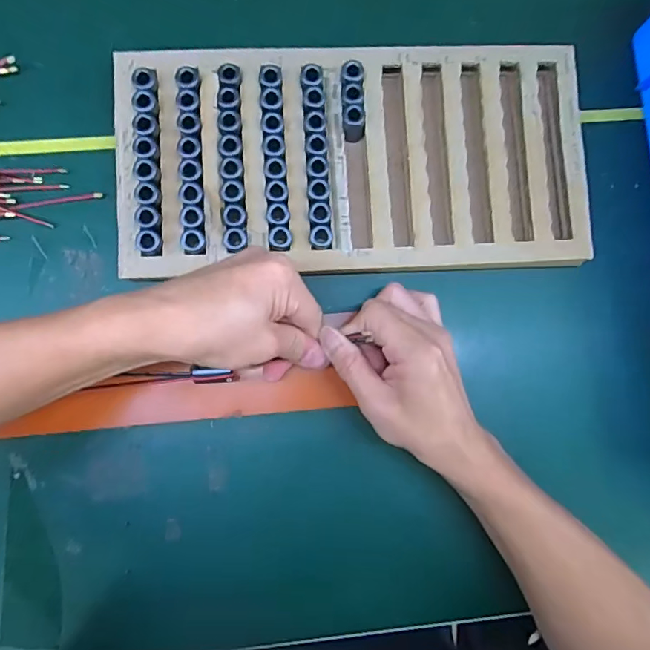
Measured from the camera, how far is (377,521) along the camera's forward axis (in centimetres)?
37.8

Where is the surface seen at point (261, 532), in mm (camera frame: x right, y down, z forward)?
(-50, 164, 375)

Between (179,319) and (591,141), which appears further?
(591,141)

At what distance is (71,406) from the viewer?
0.369 meters

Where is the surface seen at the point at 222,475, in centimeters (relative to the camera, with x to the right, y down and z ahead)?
(-7.8, 11.6, 36.3)

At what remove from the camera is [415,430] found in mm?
308

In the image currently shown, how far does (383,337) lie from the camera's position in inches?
12.11

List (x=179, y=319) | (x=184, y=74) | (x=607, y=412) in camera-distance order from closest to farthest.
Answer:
(x=179, y=319), (x=184, y=74), (x=607, y=412)

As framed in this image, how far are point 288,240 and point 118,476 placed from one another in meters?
0.218

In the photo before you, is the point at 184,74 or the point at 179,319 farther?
the point at 184,74

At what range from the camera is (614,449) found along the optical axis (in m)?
0.391

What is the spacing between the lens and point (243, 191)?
34.8 cm

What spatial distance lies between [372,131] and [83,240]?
23.8 centimetres

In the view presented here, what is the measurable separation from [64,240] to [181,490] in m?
0.211

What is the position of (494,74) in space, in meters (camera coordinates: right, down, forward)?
(0.131, -0.194, 0.367)

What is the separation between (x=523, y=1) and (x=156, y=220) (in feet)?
1.158

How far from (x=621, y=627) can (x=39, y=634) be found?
0.396 meters

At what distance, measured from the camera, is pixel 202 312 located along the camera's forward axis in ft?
0.891

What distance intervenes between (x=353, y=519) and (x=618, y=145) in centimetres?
38.0

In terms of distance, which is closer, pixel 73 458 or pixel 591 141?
pixel 73 458

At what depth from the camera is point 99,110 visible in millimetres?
373

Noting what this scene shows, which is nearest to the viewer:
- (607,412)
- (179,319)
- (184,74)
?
(179,319)

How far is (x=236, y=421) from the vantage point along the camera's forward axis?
1.198 feet
